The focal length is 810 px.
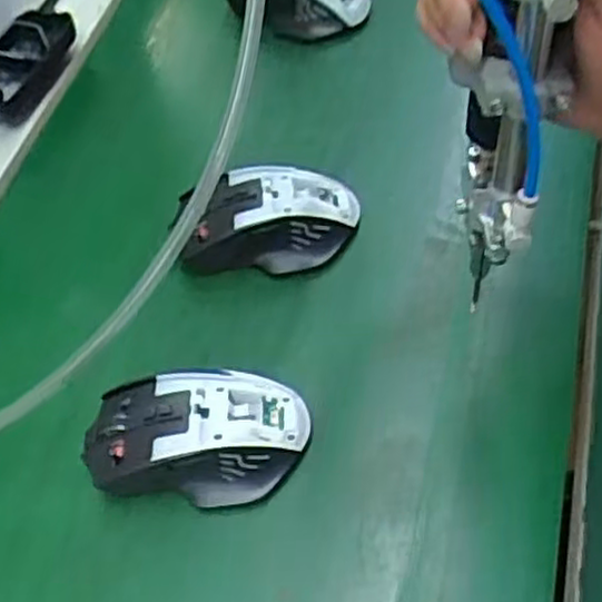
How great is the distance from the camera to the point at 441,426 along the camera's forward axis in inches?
17.25

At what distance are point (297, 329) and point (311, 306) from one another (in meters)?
0.021

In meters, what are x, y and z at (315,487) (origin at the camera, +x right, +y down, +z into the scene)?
(0.007, 0.097, 0.415)

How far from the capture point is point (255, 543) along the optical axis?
406 mm

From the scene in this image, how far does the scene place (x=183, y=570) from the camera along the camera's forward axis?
1.328 feet

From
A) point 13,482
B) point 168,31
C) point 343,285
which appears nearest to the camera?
point 13,482

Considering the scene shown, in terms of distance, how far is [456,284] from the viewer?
19.52 inches

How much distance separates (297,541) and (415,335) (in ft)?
0.465

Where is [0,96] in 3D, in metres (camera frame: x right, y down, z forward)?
(-0.223, -0.152, 0.623)

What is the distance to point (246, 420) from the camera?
0.417 metres

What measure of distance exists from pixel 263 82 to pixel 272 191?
13.7cm

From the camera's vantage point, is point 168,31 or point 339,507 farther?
point 168,31

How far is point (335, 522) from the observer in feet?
1.334

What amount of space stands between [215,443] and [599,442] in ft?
0.650

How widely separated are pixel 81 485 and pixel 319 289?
0.180 meters

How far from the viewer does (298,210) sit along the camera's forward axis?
0.495 m

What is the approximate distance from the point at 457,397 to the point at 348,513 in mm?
93

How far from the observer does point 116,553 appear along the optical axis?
0.415m

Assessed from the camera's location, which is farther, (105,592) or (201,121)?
(201,121)

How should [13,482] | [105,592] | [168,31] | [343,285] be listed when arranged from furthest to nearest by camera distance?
[168,31]
[343,285]
[13,482]
[105,592]

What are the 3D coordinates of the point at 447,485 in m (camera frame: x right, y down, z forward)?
(0.077, 0.097, 0.418)

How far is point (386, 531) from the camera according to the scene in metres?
0.401

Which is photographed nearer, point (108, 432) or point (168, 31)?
point (108, 432)
